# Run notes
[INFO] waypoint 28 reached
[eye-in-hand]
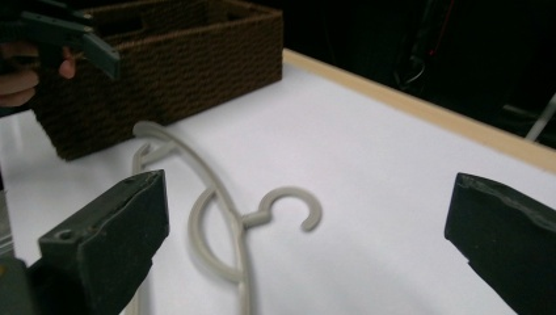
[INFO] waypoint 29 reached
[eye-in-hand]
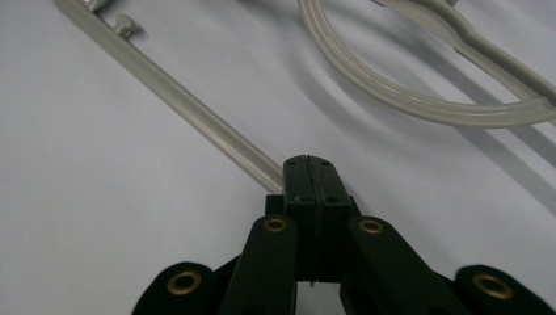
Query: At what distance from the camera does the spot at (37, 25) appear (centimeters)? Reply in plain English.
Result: Close to 15.6 centimeters.
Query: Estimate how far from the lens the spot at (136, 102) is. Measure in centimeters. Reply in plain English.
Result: The spot at (136, 102) sits about 13.9 centimeters away.
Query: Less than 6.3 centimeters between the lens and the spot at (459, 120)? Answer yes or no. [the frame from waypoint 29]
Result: no
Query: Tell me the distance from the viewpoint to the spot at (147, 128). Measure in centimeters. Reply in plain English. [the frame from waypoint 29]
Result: Close to 13.4 centimeters.
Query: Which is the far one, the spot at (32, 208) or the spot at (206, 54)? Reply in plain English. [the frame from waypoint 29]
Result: the spot at (206, 54)
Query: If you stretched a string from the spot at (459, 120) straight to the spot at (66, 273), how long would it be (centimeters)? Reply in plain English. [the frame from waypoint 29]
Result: About 17.0 centimeters apart.
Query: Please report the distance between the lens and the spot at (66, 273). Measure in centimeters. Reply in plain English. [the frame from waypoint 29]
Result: Close to 10.9 centimeters.
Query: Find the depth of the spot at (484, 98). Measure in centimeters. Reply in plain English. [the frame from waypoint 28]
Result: Depth: 131.7 centimeters.
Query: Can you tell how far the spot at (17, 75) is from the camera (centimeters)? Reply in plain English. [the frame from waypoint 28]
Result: Depth: 27.1 centimeters.
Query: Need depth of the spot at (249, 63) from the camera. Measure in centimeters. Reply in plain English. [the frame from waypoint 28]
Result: Somewhere near 46.9 centimeters.
